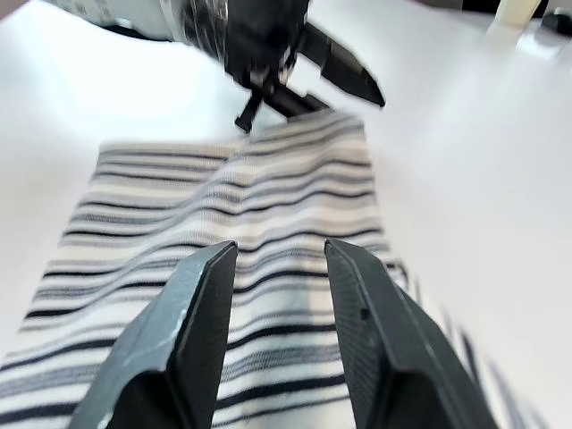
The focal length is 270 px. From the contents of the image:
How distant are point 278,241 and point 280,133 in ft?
0.335

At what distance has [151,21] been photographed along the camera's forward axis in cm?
21.1

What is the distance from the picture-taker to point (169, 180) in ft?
0.620

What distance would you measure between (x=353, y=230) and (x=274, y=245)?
0.047m

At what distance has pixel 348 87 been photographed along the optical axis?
0.203 metres

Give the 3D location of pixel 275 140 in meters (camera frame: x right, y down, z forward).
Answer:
(-0.007, -0.068, 0.207)

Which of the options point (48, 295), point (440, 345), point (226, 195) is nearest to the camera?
point (440, 345)

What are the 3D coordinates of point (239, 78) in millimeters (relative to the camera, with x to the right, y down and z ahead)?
(-36, -120, 214)

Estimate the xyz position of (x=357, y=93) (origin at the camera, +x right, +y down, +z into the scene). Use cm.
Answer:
(5.4, -10.2, 20.3)

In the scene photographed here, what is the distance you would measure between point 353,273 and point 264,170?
0.439 feet

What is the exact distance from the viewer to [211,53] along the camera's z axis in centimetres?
21.3

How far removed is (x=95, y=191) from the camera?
0.177 metres

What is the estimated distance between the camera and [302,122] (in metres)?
0.216

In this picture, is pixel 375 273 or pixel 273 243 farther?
pixel 273 243

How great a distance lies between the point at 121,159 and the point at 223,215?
98 mm

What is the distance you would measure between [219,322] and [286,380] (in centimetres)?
4.7

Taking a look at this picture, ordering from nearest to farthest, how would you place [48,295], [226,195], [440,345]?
1. [440,345]
2. [48,295]
3. [226,195]

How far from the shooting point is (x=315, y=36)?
195 millimetres

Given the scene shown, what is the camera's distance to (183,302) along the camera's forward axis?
63mm

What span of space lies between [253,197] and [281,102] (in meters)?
0.094

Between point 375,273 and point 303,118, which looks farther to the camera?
point 303,118

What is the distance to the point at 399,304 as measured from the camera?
6.3cm

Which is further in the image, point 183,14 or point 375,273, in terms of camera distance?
point 183,14
